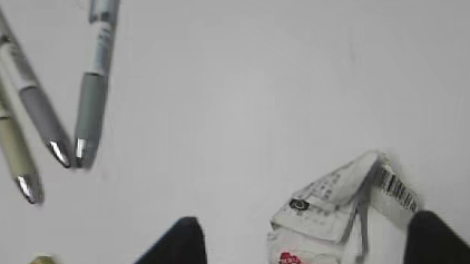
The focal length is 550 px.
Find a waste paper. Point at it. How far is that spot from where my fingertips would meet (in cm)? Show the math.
Where the fingertips would meet: at (307, 259), depth ≈ 12.1 cm
Waste paper: at (333, 214), depth ≈ 26.6 cm
Forward = object depth - fingertip depth = 26.6 - 12.1 = 14.5 cm
Right of the fingertips ≈ 1.1 cm
Down from the fingertips ≈ 0.9 cm
Distance = sqrt(forward^2 + right^2 + down^2) = sqrt(14.5^2 + 1.1^2 + 0.9^2) = 14.6 cm
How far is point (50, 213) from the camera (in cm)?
29.7
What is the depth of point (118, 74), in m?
0.312
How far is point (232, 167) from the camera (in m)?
0.292
